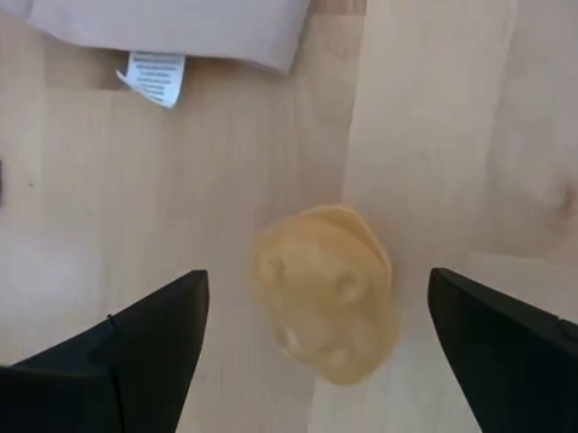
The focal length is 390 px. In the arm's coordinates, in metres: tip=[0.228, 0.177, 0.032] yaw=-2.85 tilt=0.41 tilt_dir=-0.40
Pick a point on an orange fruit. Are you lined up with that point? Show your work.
Orange fruit: pixel (326, 295)
Where the gripper would land: (327, 274)
Gap right in the picture ≈ 0.000 m
Gap up in the picture ≈ -0.006 m
Picture right, in the arm's axes = (cos(yaw), sin(yaw)) = (cos(-2.85), sin(-2.85)) = (-0.958, -0.287)
Picture up, in the arm's axes = (-sin(yaw), cos(yaw)) = (0.287, -0.958)
Move = gap right × picture right + gap up × picture up = 0.000 × (-0.958, -0.287) + (-0.006) × (0.287, -0.958) = (-0.002, 0.006) m
Goal = tip + move = (0.228, 0.177) + (-0.002, 0.006) = (0.226, 0.183) m
Distance to move = √((-0.002)² + 0.006²) = 0.006 m
Lined up (within 0.02 m)? 0.006 < 0.02, so yes
